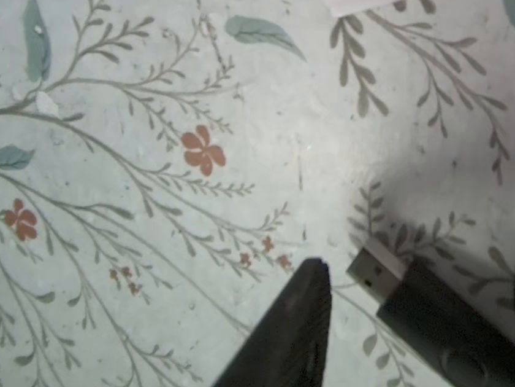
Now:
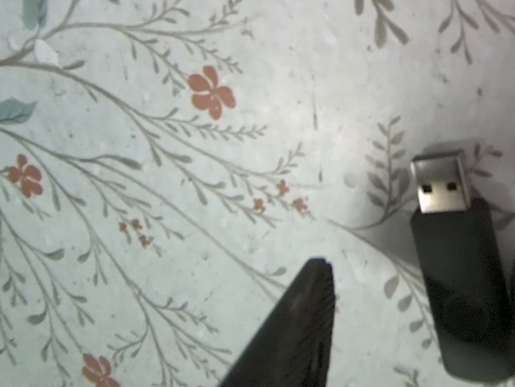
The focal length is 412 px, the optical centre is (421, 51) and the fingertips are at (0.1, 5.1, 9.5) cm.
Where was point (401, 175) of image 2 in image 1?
[380, 238]
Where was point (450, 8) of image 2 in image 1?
[427, 85]
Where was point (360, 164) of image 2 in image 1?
[342, 225]
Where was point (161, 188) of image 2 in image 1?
[151, 238]
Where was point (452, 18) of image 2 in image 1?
[430, 94]
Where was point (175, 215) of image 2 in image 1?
[164, 265]
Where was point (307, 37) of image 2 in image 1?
[295, 104]
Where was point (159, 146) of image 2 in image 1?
[151, 198]
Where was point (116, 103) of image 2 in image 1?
[112, 155]
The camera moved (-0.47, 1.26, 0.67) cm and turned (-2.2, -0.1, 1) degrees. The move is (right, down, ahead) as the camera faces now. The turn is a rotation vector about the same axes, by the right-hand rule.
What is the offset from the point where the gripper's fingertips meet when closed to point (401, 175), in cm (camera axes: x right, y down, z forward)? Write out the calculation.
Match in image 1: (380, 238)
Lens distortion: small, but non-square pixels can throw off triangulation
Estimated depth ≈ 10.3 cm
Right of the camera ≈ -0.5 cm
Down from the camera ≈ 2.9 cm
From the fingertips = (right, down, depth) − fingertips = (-0.5, 2.9, 10.3) − (0.1, 5.1, 9.5) = (-0.6, -2.2, 0.8) cm
Between the fingers? no
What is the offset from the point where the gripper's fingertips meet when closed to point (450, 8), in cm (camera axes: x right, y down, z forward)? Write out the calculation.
Match in image 1: (427, 85)
Lens distortion: small, but non-square pixels can throw off triangulation
Estimated depth ≈ 9.2 cm
Right of the camera = (x − centre x) × depth / focal length = (450 − 421) × 9.2 / 412 = 0.6 cm
Down from the camera = (y − centre y) × depth / focal length = (8 − 51) × 9.2 / 412 = -1.0 cm
From the fingertips = (right, down, depth) − fingertips = (0.6, -1.0, 9.2) − (0.1, 5.1, 9.5) = (0.5, -6.1, -0.3) cm
Between the fingers? no
